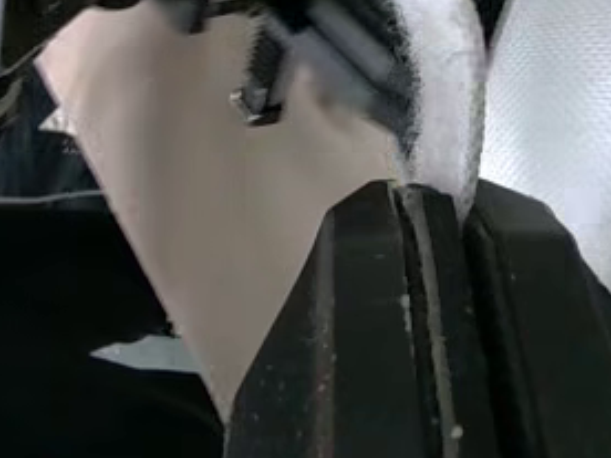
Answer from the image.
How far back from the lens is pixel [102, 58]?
37 centimetres.
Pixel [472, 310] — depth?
7 centimetres.
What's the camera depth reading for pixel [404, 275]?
7 centimetres.
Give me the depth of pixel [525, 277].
7 centimetres.
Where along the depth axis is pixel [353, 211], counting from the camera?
8 centimetres.
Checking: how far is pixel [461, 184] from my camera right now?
8 centimetres.
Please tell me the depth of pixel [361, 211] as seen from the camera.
8 centimetres.
